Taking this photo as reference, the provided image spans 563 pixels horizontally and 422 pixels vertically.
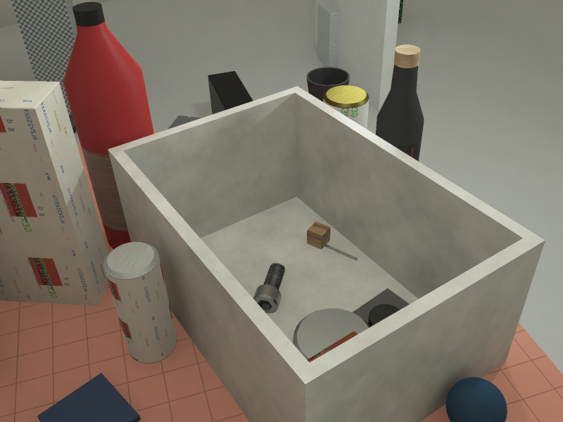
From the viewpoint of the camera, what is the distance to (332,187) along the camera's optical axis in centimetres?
76.4

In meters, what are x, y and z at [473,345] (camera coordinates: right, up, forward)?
(0.179, -0.125, 0.547)

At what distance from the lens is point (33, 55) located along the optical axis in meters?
2.290

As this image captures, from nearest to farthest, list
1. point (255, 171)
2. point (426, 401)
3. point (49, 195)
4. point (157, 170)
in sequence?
point (426, 401), point (49, 195), point (157, 170), point (255, 171)

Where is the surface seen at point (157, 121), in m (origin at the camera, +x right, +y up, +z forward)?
(-0.545, 0.396, 2.595)

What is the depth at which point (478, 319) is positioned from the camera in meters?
0.524

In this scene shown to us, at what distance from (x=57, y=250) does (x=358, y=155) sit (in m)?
0.357

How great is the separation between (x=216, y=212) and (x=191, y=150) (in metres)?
0.108

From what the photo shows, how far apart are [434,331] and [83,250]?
0.390 metres

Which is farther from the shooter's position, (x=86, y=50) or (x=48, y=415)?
(x=86, y=50)

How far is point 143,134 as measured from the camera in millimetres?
689

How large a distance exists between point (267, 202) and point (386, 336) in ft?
1.366

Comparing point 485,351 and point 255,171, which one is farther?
point 255,171

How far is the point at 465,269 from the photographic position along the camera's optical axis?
0.602 meters

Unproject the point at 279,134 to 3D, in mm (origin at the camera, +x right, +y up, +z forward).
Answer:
(-2, 101, 778)

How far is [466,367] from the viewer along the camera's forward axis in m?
0.566

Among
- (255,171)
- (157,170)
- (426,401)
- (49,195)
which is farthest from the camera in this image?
(255,171)

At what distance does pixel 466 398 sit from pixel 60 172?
0.447 meters

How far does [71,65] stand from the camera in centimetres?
63.7

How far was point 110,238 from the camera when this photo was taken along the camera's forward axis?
2.529ft

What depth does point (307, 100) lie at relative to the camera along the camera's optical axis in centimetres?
73.8

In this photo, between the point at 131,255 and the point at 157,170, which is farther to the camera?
the point at 157,170

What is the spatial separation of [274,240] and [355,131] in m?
0.193
